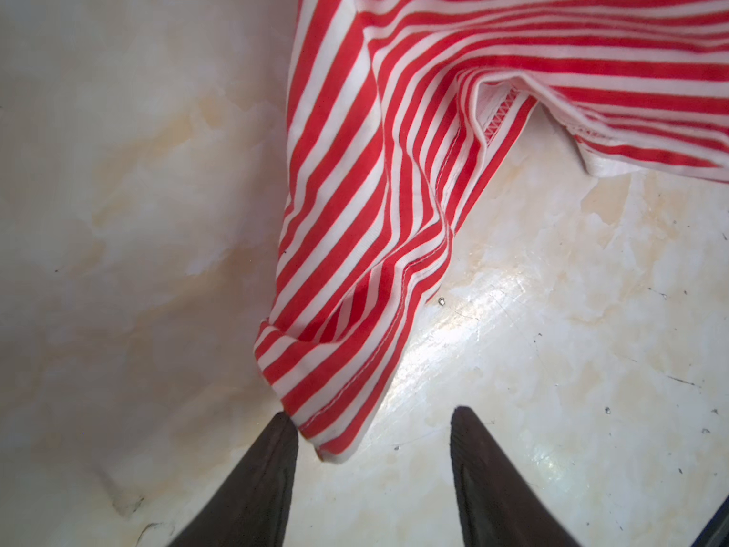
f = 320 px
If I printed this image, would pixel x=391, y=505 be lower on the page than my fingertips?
yes
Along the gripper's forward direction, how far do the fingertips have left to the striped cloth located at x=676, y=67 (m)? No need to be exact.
0.05 meters
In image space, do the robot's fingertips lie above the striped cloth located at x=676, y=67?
no
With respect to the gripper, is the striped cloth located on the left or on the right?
right
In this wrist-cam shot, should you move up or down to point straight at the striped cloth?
up
